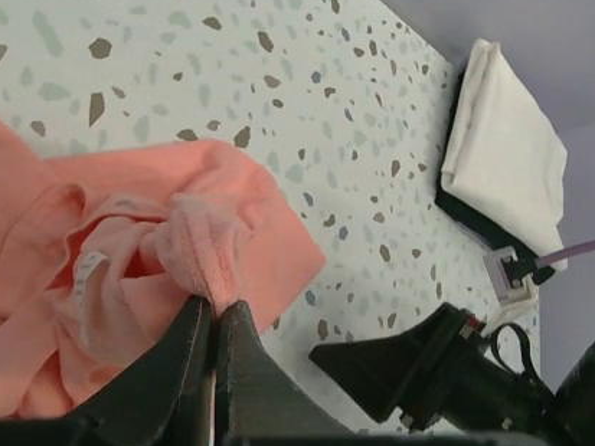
For point x=480, y=105 versus point x=346, y=199, closer to the camera is point x=346, y=199.
Point x=491, y=146 is at a depth of seventy centimetres.
Measured point to point, point x=346, y=199 and point x=480, y=105 are twenty-four centimetres apart.
The distance between the camera and point x=470, y=29 comes out to seventy-five centimetres.
The actual distance between point x=470, y=29 and point x=491, y=146 is close to seventeen centimetres.
